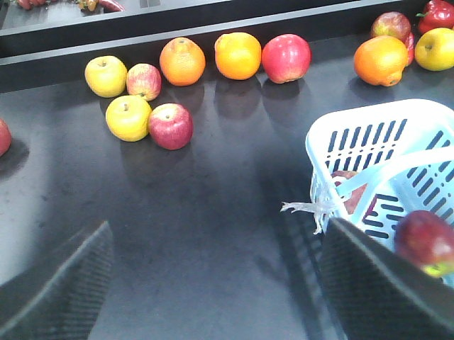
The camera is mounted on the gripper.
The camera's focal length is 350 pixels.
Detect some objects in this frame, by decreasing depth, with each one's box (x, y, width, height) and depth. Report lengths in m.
- red bell pepper: [416, 0, 38, 34]; 0.725 m
- red apple: [370, 11, 41, 31]; 0.703 m
- orange fruit: [160, 37, 46, 49]; 0.677 m
- yellow apple: [84, 55, 43, 43]; 0.676 m
- orange fruit: [214, 32, 48, 48]; 0.672 m
- red apple: [126, 63, 36, 38]; 0.668 m
- yellow apple: [415, 28, 39, 44]; 0.661 m
- red apple: [262, 34, 50, 50]; 0.655 m
- orange fruit: [354, 35, 54, 51]; 0.638 m
- yellow apple: [106, 95, 46, 47]; 0.604 m
- red apple: [148, 103, 45, 47]; 0.584 m
- white plastic basket: [306, 99, 148, 152]; 0.517 m
- red apple: [394, 210, 60, 67]; 0.435 m

